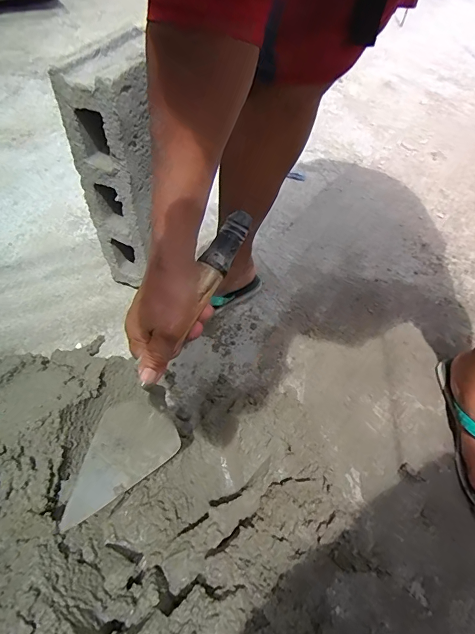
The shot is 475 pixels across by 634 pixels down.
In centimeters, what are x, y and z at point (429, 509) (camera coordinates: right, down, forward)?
(27.4, 27.4, 57.3)

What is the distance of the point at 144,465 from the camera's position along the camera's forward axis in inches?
15.46

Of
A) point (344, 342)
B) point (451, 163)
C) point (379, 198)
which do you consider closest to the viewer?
point (344, 342)

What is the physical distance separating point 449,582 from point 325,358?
353 mm

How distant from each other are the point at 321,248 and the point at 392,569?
0.613 meters

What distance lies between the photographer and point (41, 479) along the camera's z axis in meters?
0.476

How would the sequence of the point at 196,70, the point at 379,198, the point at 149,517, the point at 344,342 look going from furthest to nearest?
1. the point at 379,198
2. the point at 344,342
3. the point at 149,517
4. the point at 196,70

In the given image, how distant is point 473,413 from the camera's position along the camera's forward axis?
611 mm

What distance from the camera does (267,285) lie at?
0.822 meters

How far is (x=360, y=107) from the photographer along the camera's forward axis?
1326mm

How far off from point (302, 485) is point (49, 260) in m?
0.682

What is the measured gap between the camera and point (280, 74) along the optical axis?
1.503 ft

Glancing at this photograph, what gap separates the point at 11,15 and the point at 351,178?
5.860 feet

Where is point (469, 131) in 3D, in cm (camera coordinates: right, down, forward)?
(76.9, -61.4, 133.1)

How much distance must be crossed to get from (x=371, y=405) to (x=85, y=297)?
0.576 meters

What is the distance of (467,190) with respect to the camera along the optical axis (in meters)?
1.079

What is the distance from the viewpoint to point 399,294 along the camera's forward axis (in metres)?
0.823

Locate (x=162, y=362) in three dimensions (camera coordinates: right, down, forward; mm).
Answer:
(-74, 45, 382)

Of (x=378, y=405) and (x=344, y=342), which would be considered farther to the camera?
(x=344, y=342)

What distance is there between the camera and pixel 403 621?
486mm

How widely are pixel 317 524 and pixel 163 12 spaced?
0.567m

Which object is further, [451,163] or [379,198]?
[451,163]

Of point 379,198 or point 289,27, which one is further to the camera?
point 379,198
